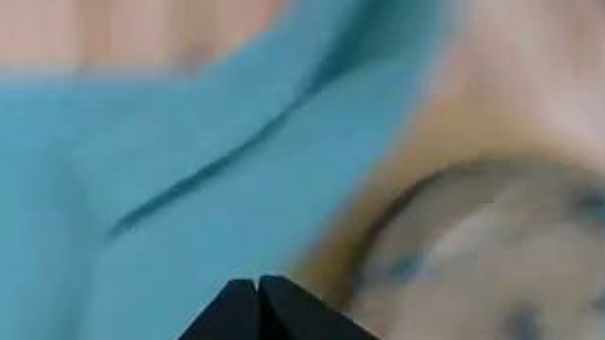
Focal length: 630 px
Which is closer to where the photo was taken from, the spot at x=26, y=253 or the spot at x=203, y=75?
Answer:
the spot at x=26, y=253
depth of the spot at x=28, y=188
Answer:
276 millimeters
Could you estimate how far the spot at x=520, y=241 is from the camera?
Answer:
329 millimeters
What distance is there between the spot at x=75, y=85 and the spot at x=26, y=253?
Answer:
96 millimeters
How far off is the spot at x=75, y=85 from whoever took this picture?
Answer:
313 millimeters
the spot at x=90, y=120 further than 500 millimeters from cam
Answer:
no
